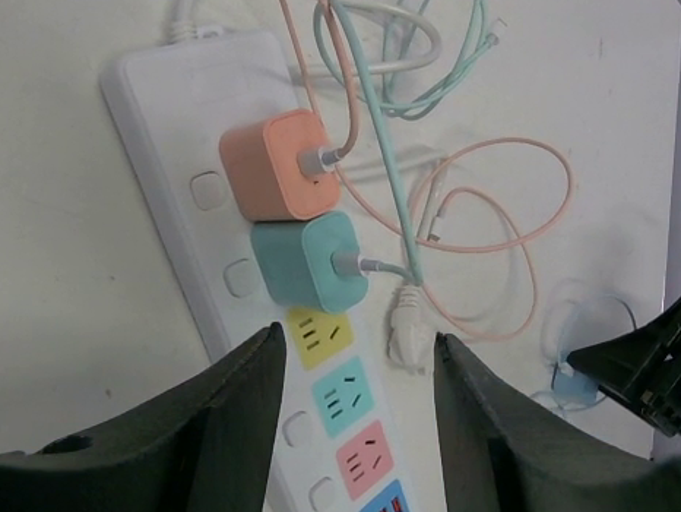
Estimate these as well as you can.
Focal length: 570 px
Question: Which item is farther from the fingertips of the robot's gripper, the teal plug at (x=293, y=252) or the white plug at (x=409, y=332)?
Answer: the white plug

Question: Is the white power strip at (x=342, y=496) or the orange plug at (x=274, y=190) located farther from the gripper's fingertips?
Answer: the white power strip

